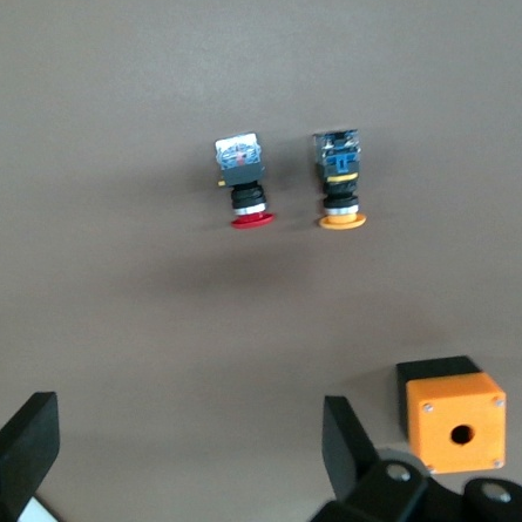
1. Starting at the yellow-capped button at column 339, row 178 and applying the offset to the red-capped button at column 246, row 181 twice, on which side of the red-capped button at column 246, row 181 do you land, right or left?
left
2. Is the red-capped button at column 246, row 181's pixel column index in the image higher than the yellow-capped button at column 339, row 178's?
no
